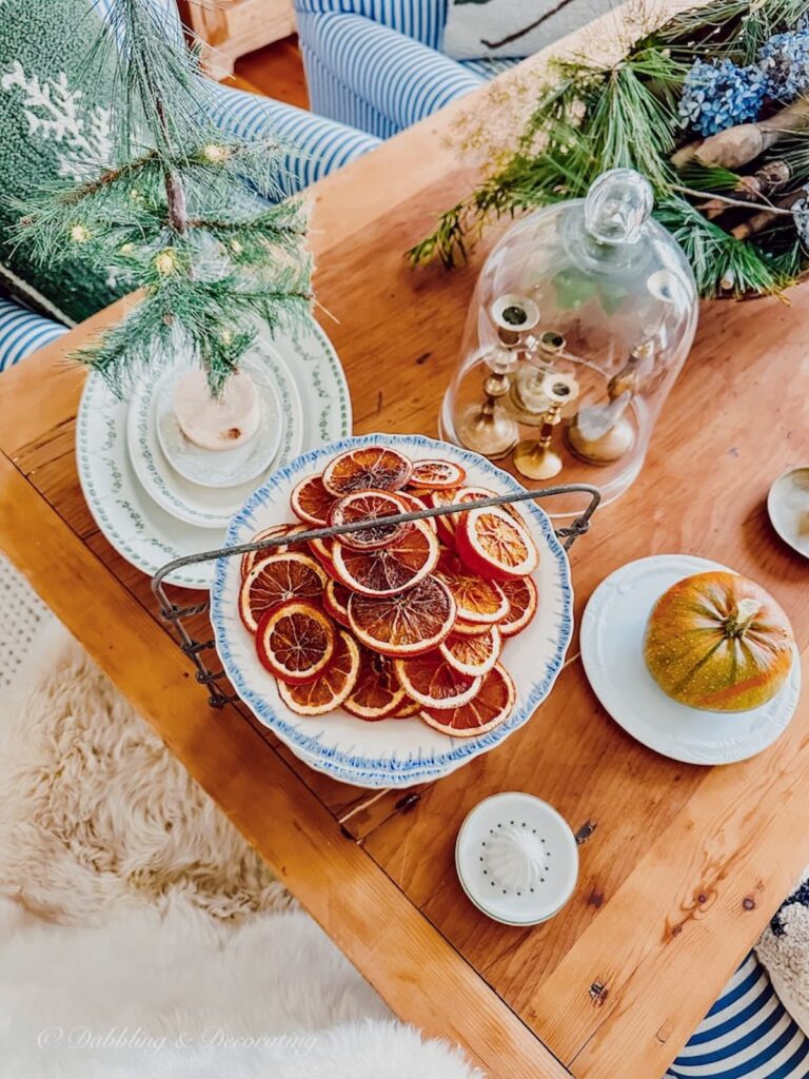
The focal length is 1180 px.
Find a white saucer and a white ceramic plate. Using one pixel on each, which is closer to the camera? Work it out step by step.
White saucer: pixel (640, 688), depth ≈ 89.6 cm
White ceramic plate: pixel (399, 736), depth ≈ 71.0 cm
Comparison: 71.0 < 89.6
Answer: white ceramic plate
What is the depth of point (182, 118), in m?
0.716
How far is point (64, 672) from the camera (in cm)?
110.8
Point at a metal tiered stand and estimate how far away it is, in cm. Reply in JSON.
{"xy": [197, 610], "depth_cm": 72.7}
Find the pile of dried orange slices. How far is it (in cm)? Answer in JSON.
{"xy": [393, 594], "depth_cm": 70.4}
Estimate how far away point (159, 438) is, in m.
0.952
